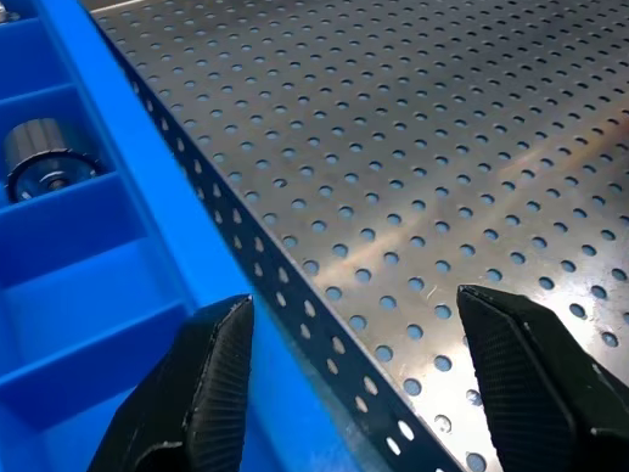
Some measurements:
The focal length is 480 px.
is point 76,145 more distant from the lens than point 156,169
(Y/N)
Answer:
Y
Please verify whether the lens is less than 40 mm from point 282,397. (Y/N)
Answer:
N
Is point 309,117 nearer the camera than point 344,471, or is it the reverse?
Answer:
Looks like point 344,471.
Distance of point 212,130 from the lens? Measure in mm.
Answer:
About 256 mm.
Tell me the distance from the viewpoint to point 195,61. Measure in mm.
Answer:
Point 195,61 sits about 294 mm away.
